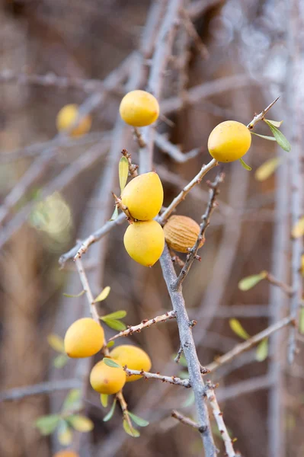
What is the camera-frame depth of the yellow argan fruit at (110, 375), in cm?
80.2
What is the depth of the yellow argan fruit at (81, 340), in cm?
81.1
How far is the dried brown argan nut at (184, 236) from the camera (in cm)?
80.8
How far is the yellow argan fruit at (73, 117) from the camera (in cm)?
128.1
